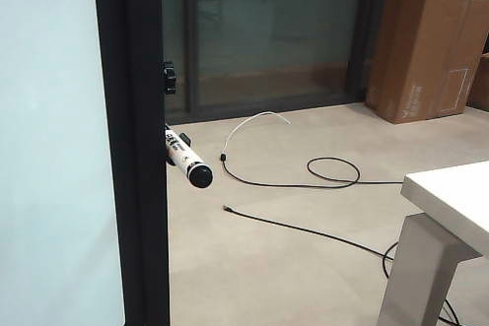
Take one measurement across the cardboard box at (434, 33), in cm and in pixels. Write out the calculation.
Real size ≈ 62.1 cm
Opposite edges: (379, 22), (484, 44)
Size in the image = √((484 − 379)² + (44 − 22)²) = 107 px
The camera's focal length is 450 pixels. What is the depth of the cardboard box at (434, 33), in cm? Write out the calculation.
Depth = focal length × real size / size in the image = 450 × 62.1 / 107 = 261.2 cm
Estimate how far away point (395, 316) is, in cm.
54.1
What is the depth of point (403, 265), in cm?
51.4
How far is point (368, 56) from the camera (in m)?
2.858
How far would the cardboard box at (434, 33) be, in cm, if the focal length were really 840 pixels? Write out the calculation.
Depth = focal length × real size / size in the image = 840 × 62.1 / 107 = 487.5 cm
